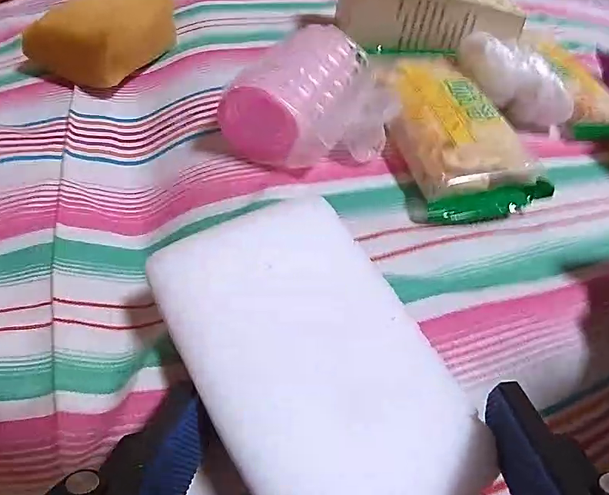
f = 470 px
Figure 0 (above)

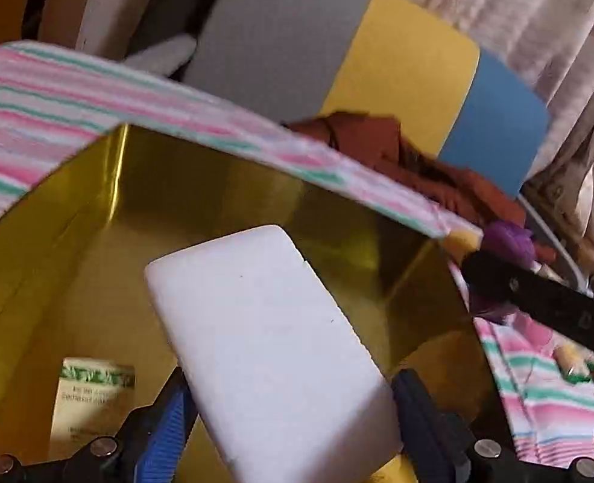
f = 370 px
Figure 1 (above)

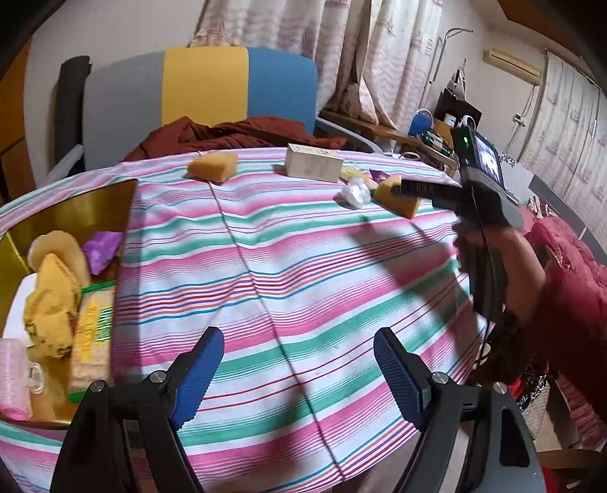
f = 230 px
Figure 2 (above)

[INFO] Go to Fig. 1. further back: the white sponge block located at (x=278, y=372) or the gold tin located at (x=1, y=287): gold tin
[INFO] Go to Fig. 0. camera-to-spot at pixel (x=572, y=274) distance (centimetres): 15.9
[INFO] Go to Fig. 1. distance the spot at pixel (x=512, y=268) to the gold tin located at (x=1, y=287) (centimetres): 25.3
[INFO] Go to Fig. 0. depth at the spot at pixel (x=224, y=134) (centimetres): 17.5
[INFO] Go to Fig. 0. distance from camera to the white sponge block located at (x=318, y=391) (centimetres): 10.2
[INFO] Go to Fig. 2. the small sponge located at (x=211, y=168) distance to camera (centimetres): 31.8
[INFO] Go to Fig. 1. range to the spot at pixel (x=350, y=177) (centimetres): 45.3
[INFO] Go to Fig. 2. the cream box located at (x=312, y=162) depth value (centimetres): 37.9
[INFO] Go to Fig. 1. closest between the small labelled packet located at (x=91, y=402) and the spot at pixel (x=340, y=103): small labelled packet located at (x=91, y=402)
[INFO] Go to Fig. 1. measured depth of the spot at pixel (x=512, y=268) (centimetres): 15.9
